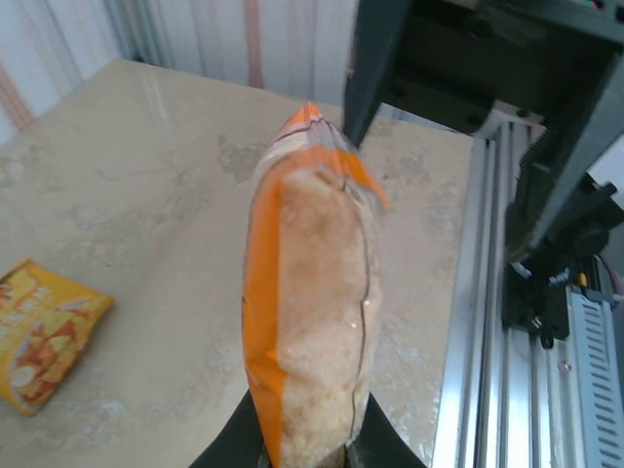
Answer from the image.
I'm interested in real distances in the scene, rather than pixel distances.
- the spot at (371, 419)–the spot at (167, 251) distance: 47.4 centimetres
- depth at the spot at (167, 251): 50.0 centimetres
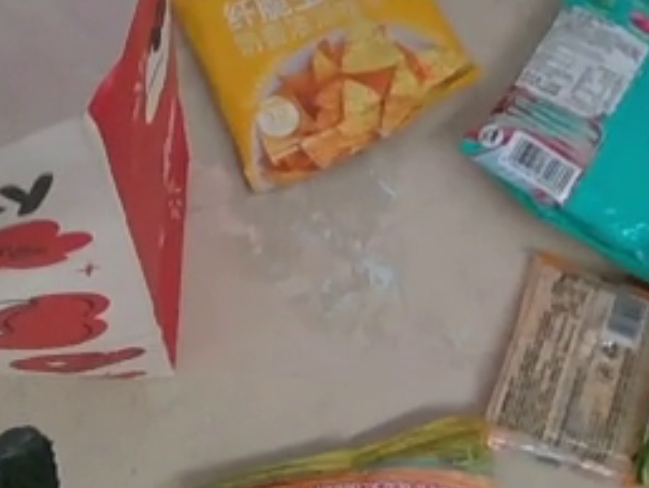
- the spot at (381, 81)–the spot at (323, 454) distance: 17.9 centimetres
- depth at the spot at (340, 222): 48.2 centimetres
